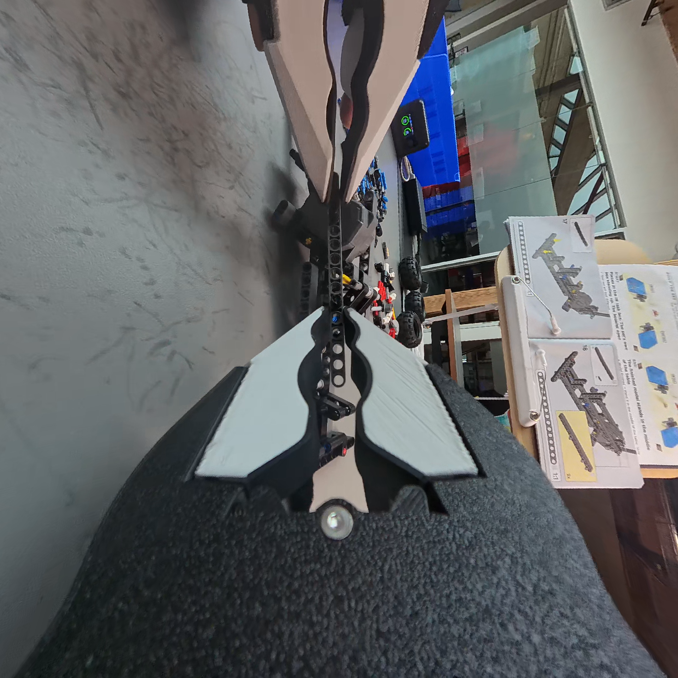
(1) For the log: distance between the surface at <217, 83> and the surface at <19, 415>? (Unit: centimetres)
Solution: ~16.9 centimetres
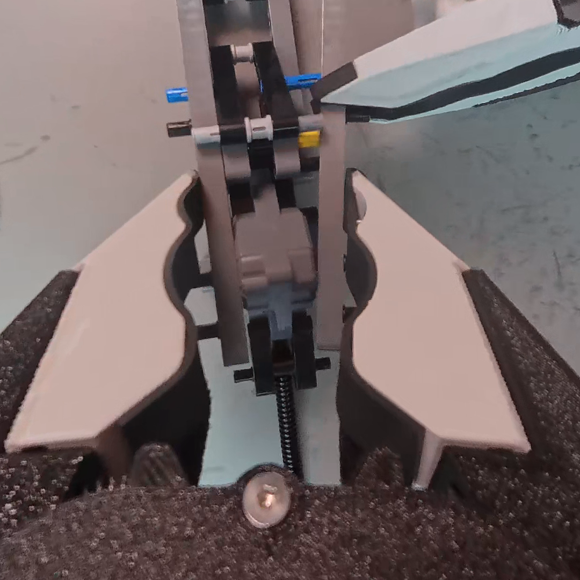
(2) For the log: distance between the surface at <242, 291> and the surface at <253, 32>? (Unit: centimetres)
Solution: ~10.6 centimetres
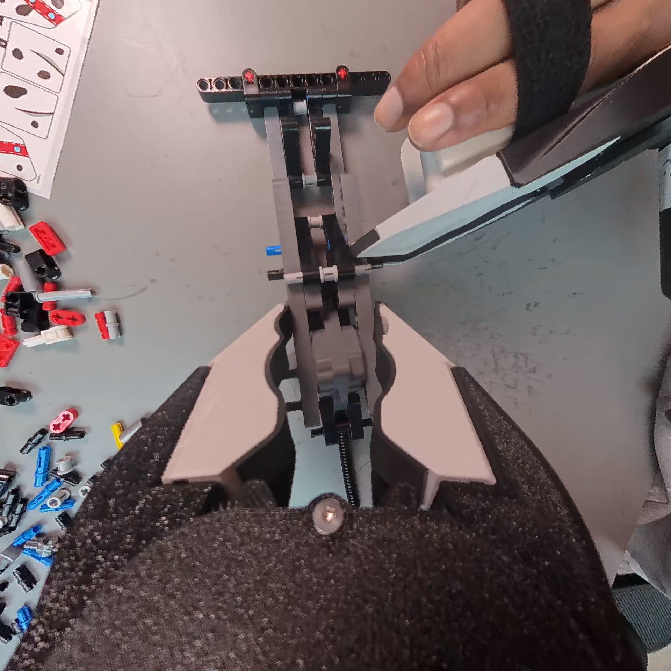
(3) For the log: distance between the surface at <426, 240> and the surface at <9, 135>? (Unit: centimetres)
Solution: ~22.0 centimetres
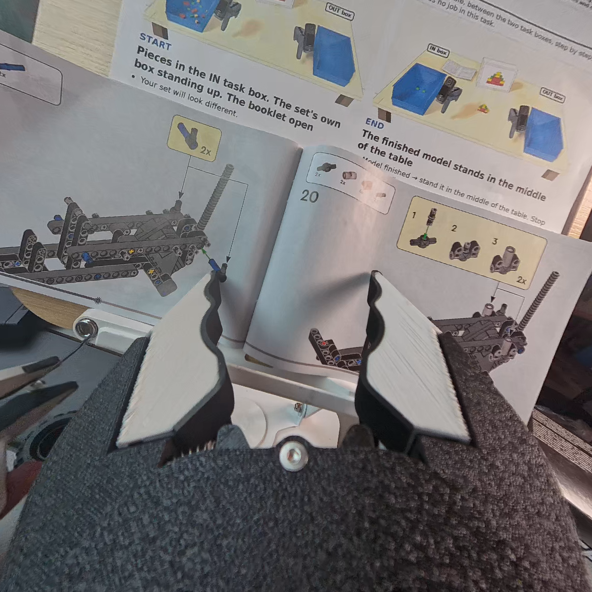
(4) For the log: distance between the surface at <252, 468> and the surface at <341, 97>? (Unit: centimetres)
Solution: ~17.8 centimetres
